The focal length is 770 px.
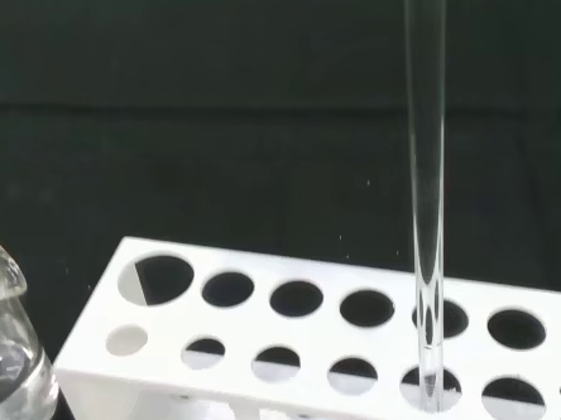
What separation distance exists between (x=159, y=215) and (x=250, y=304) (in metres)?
0.188

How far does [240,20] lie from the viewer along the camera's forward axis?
2.108 feet

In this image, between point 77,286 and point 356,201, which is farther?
point 356,201

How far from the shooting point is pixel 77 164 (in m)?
0.520

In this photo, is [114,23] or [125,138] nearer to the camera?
[125,138]

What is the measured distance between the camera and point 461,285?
0.307m

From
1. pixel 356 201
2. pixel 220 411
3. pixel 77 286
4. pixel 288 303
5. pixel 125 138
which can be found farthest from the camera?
pixel 125 138

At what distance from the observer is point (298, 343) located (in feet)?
0.953

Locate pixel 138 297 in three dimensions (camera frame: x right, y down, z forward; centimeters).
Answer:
(-6.0, 3.7, 32.8)

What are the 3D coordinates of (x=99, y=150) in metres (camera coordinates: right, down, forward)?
(-0.122, -0.040, 0.530)

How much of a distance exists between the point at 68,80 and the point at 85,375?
1.157ft

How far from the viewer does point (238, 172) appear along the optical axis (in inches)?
19.88

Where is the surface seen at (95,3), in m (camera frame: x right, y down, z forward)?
(-0.157, -0.176, 0.675)

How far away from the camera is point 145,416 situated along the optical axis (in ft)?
1.199

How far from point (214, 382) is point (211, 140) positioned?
27.5 cm

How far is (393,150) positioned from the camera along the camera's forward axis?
511mm

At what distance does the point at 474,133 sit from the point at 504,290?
0.774 feet

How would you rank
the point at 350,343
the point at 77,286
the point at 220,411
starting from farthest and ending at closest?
1. the point at 77,286
2. the point at 220,411
3. the point at 350,343

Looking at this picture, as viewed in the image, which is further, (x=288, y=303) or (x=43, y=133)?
(x=43, y=133)

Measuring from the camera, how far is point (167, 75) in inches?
23.25

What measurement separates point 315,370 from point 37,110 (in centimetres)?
36.5

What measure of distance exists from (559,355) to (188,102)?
0.356m

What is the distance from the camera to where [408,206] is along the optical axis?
472 millimetres
